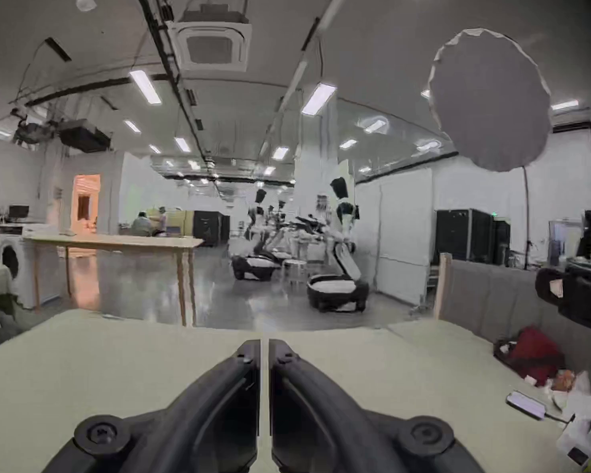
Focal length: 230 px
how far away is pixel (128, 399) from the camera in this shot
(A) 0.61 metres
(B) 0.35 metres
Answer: B
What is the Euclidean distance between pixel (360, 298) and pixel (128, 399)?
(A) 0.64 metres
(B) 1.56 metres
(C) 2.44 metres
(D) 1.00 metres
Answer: C
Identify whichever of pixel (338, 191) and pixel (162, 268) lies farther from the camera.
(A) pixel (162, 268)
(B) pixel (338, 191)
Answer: A
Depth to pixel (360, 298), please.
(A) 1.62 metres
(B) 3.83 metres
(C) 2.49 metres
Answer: C
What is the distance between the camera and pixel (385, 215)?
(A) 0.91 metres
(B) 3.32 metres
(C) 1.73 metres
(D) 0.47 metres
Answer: B
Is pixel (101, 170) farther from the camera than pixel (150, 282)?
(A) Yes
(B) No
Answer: A
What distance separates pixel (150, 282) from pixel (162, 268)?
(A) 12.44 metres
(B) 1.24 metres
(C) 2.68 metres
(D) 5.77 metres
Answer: B
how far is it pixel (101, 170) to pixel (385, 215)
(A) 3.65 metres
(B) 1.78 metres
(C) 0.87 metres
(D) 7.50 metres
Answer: D
